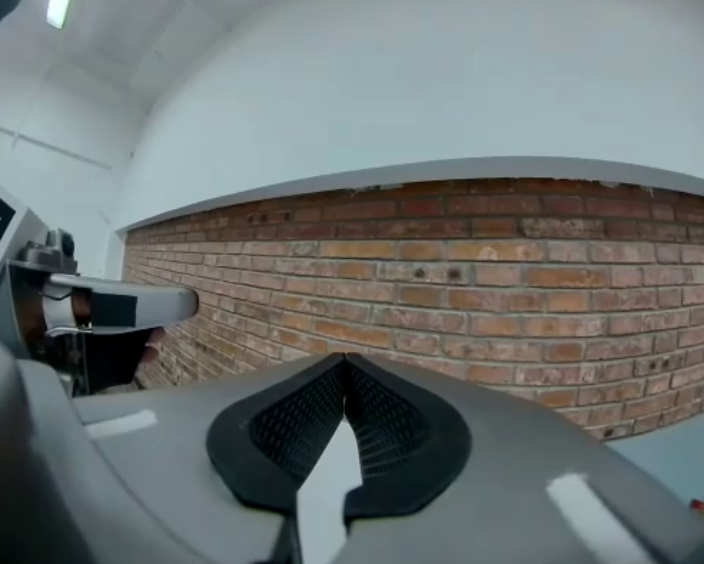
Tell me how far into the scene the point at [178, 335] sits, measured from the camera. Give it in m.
1.003

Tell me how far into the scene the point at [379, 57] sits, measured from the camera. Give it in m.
0.420

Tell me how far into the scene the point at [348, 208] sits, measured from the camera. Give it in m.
0.608

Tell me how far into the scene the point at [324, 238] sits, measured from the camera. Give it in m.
0.639

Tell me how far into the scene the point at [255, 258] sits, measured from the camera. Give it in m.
0.757

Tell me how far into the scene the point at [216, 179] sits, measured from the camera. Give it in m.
0.676

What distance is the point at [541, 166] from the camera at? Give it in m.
0.323

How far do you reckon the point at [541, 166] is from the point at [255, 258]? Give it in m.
0.887

